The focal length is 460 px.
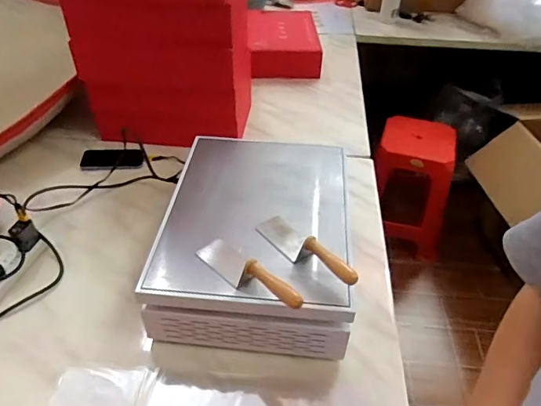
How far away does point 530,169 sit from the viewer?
171.2cm

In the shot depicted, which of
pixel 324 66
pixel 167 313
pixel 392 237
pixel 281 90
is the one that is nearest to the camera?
pixel 167 313

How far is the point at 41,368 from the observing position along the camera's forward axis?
0.70 m

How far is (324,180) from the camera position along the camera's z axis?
0.87 metres

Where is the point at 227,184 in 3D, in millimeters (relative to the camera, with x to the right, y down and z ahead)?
(-79, -34, 847)

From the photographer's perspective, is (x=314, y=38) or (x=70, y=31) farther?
(x=314, y=38)

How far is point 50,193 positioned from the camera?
97.6cm

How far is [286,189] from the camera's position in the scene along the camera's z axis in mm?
847

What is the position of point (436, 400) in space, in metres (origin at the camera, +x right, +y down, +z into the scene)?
(0.512, 0.609, 1.414)

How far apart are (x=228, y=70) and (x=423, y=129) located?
1.02 meters

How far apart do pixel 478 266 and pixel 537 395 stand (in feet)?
6.19

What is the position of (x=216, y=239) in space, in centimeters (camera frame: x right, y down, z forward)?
(-8.7, 5.8, 73.2)

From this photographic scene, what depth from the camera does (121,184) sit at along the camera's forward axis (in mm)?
1021

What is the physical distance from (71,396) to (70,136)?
0.71 meters

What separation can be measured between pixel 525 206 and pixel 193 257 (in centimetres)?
150.1

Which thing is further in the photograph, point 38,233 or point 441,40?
point 441,40

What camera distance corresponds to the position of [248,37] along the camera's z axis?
1336mm

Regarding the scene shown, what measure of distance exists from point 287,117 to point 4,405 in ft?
2.97

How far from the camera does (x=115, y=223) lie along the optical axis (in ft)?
3.13

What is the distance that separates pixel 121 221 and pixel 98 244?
7.8 centimetres

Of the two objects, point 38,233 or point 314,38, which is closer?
point 38,233

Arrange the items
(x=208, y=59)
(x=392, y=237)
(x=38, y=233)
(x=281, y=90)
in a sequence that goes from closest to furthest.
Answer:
(x=38, y=233), (x=208, y=59), (x=281, y=90), (x=392, y=237)

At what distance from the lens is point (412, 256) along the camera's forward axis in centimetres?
179.2
